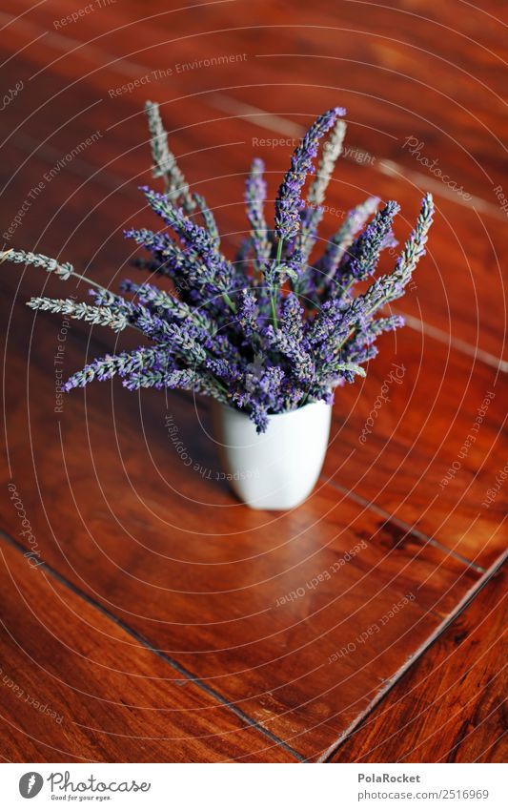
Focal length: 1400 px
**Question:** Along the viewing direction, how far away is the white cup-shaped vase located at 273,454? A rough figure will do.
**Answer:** 86 centimetres from the camera.

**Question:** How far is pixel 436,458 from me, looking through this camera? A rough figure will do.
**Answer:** Somewhere near 92 centimetres.

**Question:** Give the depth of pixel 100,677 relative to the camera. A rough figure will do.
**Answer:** Looks like 80 centimetres.

